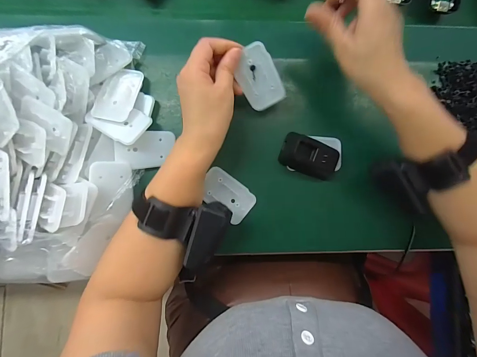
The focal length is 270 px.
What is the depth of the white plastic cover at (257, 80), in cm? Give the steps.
Endpoints: (243, 48), (273, 105)
Physical size ≈ 7.4 cm
Size in the image = sqrt((273 - 243)^2 + (105 - 48)^2) = 64 px
Depth = focal length * physical size / size in the image = 270 * 7.4 / 64 = 31.2 cm
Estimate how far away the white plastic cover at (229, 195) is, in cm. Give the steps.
Endpoints: (206, 175), (249, 211)
Physical size ≈ 7.0 cm
Size in the image = sqrt((249 - 206)^2 + (211 - 175)^2) = 56 px
Depth = focal length * physical size / size in the image = 270 * 7.0 / 56 = 33.8 cm
